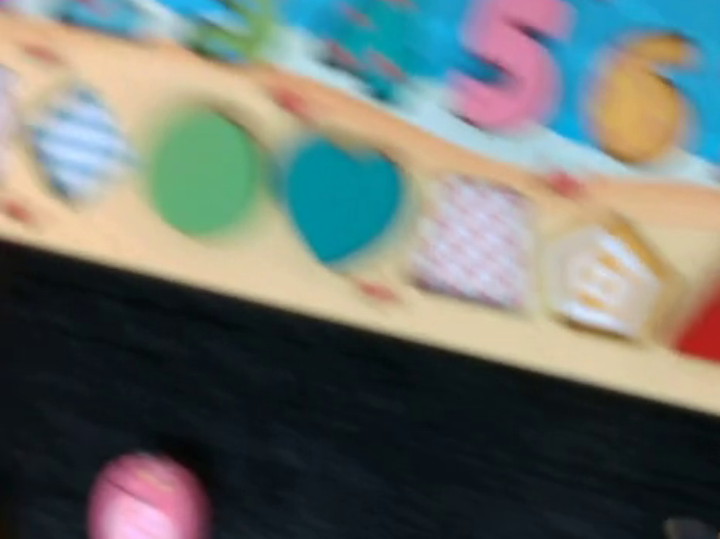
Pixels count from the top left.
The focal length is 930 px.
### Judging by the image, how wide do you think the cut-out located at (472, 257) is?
approximately 3.2 centimetres

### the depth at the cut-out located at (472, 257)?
approximately 27.0 centimetres

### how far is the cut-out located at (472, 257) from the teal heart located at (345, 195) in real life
approximately 4.0 centimetres

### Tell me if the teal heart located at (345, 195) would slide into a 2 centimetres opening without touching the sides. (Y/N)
N

